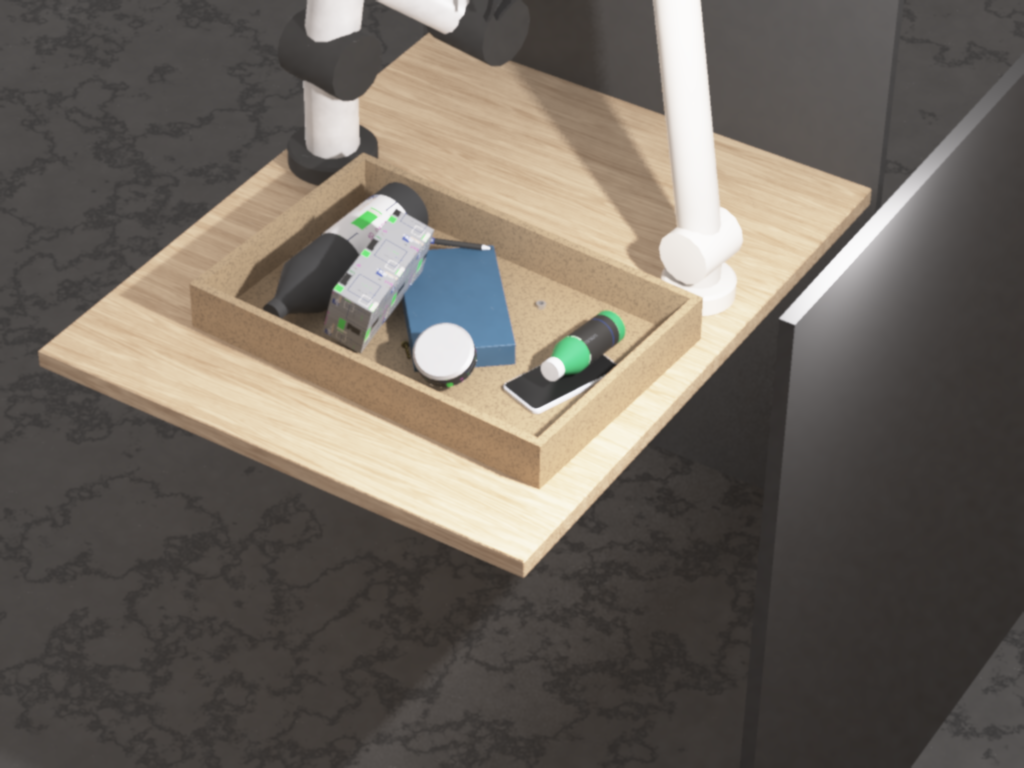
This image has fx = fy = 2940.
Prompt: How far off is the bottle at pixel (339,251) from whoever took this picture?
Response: The image puts the bottle at pixel (339,251) at a depth of 417 centimetres.

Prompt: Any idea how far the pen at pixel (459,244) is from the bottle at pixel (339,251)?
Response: The vector from the pen at pixel (459,244) to the bottle at pixel (339,251) has a length of 19 centimetres.

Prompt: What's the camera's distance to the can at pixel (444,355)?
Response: The depth of the can at pixel (444,355) is 403 centimetres.

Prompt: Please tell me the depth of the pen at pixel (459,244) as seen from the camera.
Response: The distance between the lens and the pen at pixel (459,244) is 425 centimetres.

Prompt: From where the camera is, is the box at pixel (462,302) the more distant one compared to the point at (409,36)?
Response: no

